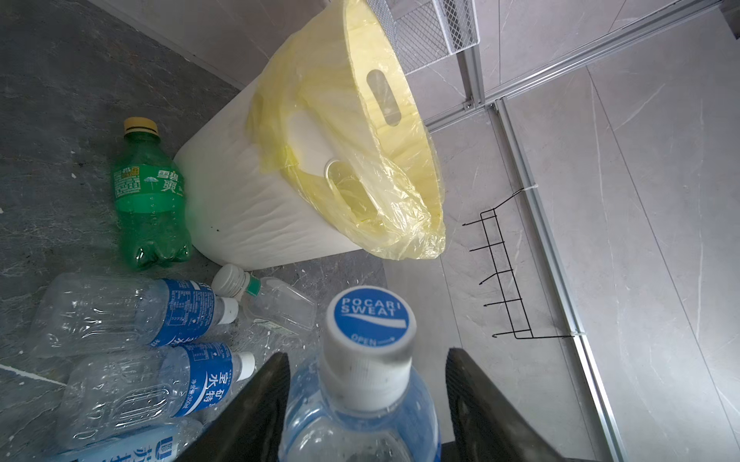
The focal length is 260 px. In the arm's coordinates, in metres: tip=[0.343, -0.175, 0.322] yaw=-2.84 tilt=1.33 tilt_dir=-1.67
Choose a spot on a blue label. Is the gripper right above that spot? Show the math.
Blue label: pixel (183, 312)
Where the gripper would land: (90, 401)
Gap right in the image ≈ 0.036 m
Gap up in the image ≈ 0.073 m
Image right, in the arm's axes = (cos(yaw), sin(yaw)) = (cos(-2.84), sin(-2.84)) = (-0.955, -0.297)
Image up, in the arm's axes = (-sin(yaw), cos(yaw)) = (0.297, -0.955)
Move = gap right × image right + gap up × image up = 0.036 × (-0.955, -0.297) + 0.073 × (0.297, -0.955) = (-0.013, -0.080) m
New position = tip + move = (0.343, -0.175) + (-0.013, -0.080) = (0.330, -0.255) m
Length of the move = √((-0.013)² + (-0.080)²) = 0.081 m
Lined up (within 0.02 m)? 0.081 ≥ 0.02, so no
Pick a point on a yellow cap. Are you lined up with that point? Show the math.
Yellow cap: pixel (141, 126)
Where the gripper would land: (90, 401)
Gap right in the image ≈ -0.074 m, after correcting for the viewing angle (in raw pixels, the point is right of the landing spot)
Gap up in the image ≈ 0.242 m
Image right, in the arm's axes = (cos(yaw), sin(yaw)) = (cos(-2.84), sin(-2.84)) = (-0.955, -0.297)
Image up, in the arm's axes = (-sin(yaw), cos(yaw)) = (0.297, -0.955)
Move = gap right × image right + gap up × image up = -0.074 × (-0.955, -0.297) + 0.242 × (0.297, -0.955) = (0.143, -0.209) m
New position = tip + move = (0.343, -0.175) + (0.143, -0.209) = (0.486, -0.384) m
Length of the move = √(0.143² + (-0.209)²) = 0.253 m
Lined up (within 0.02 m)? 0.253 ≥ 0.02, so no
